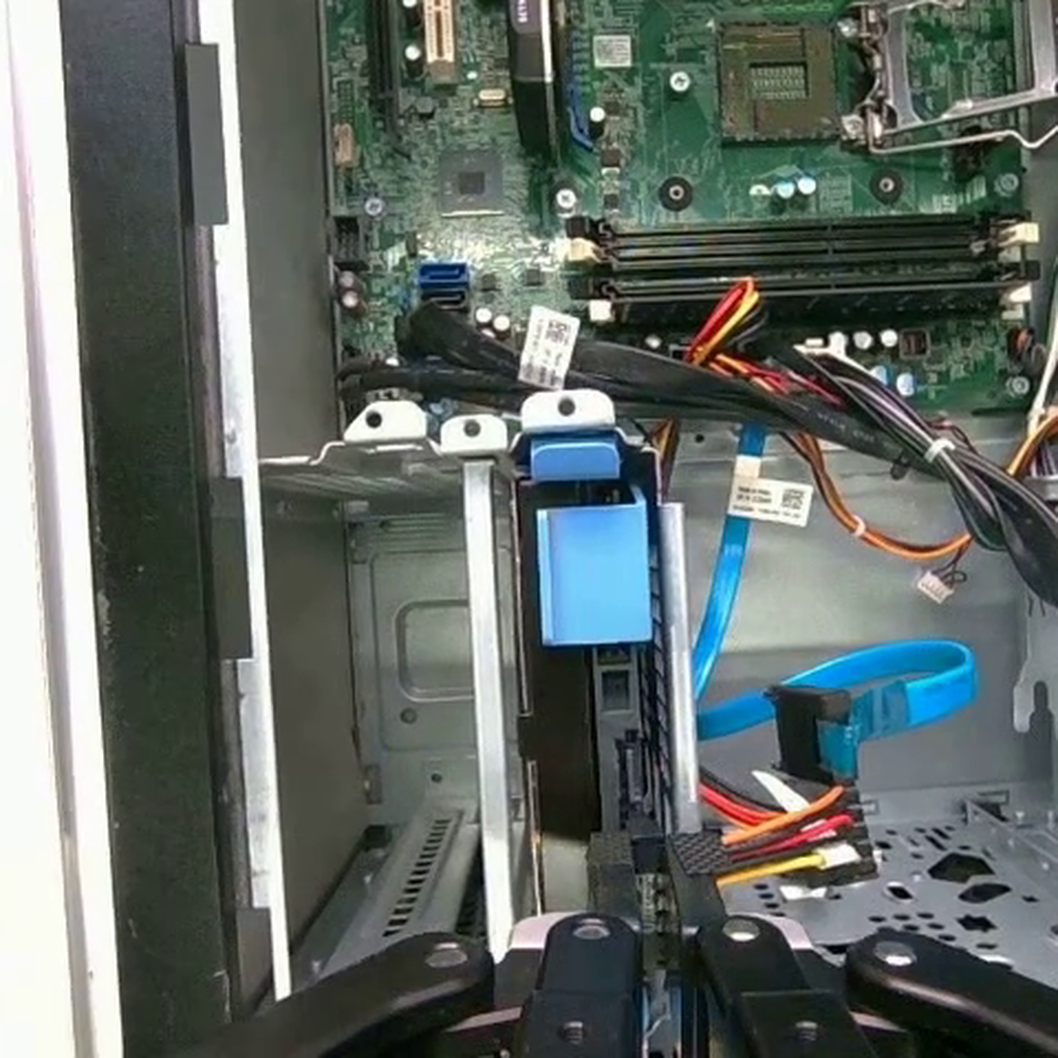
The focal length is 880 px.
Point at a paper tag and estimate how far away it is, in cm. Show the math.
Position in the image: (759, 497)
Edge pixels: (733, 494), (809, 506)
Size in the image = sqrt((809 - 733)**2 + (506 - 494)**2) = 77 px
Real size ~ 2.3 cm
Depth = focal length * real size / size in the image = 880 * 2.3 / 77 = 26.3 cm
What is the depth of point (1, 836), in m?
0.32
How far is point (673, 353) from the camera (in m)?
0.28
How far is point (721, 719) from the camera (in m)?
0.22
